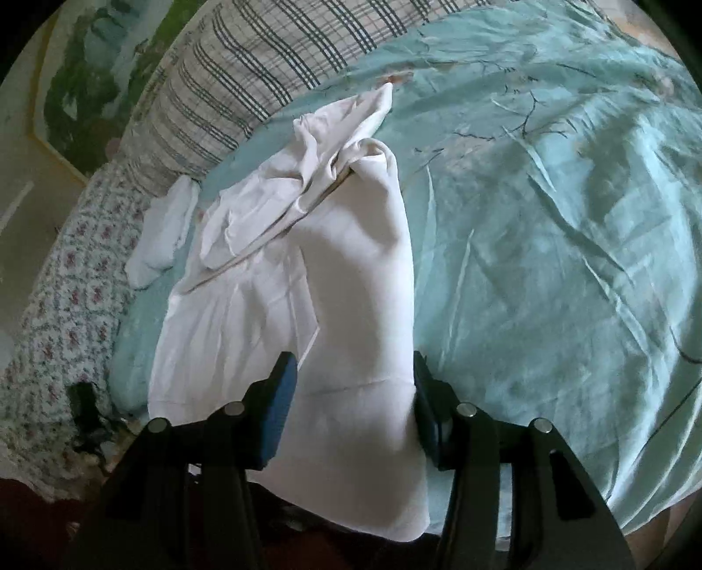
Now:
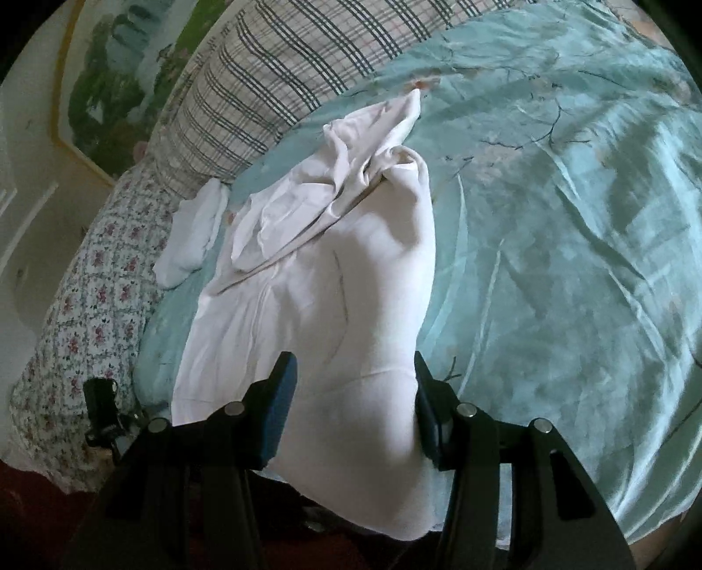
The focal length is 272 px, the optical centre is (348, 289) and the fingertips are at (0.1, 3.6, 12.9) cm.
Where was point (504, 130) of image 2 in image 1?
[477, 122]
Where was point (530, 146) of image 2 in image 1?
[503, 138]
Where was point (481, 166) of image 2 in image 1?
[451, 157]
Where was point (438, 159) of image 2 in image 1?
[408, 152]
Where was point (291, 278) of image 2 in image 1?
[258, 275]
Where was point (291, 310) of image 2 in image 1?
[257, 307]
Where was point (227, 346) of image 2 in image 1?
[196, 345]
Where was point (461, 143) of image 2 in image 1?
[432, 135]
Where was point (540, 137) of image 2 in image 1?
[514, 128]
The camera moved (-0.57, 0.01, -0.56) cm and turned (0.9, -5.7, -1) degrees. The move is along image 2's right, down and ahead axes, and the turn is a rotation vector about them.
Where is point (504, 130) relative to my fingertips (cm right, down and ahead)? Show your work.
Match in image 1: (477, 122)
Lens distortion: too large to triangulate
Depth by eye ≈ 16.8 cm
Right of the camera ≈ 12.9 cm
Down from the camera ≈ -13.2 cm
Offset = (right, down, depth) - fingertips = (12.9, -13.2, 16.8) - (0.1, 3.6, 12.9) = (12.8, -16.8, 3.9) cm
Between the fingers? no
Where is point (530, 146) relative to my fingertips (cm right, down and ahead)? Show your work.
Match in image 1: (503, 138)
Lens distortion: too large to triangulate
Depth by eye ≈ 14.0 cm
Right of the camera ≈ 12.9 cm
Down from the camera ≈ -10.2 cm
Offset = (right, down, depth) - fingertips = (12.9, -10.2, 14.0) - (0.1, 3.6, 12.9) = (12.8, -13.8, 1.1) cm
Between the fingers? no
